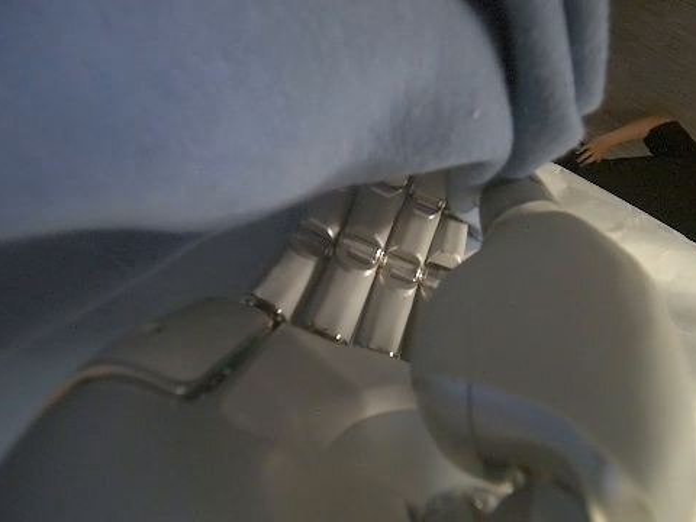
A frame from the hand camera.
Operator: Checking: how far is the spot at pixel 650,64 from my camera right now? Roughly is fine.
Robot: 107 cm
Operator: I'd like to know the distance between the spot at pixel 630,180 and the spot at pixel 650,64. Roughly is fine.
Robot: 46 cm
Operator: Distance from the spot at pixel 667,282 to the spot at pixel 637,77? Roughly is fine.
Robot: 105 cm
Operator: Along the viewing direction, how far away is the spot at pixel 667,282? Roughly is fine.
Robot: 51 cm
Operator: What's the spatial distance between the spot at pixel 657,50 and the spot at pixel 648,121? Roughly is fine.
Robot: 22 cm
Operator: i need the depth for the spot at pixel 616,93
Roughly is fine.
Robot: 117 cm
Operator: How far away does the spot at pixel 630,180 sit from the point where this was shot? Roughly is fine.
Robot: 98 cm
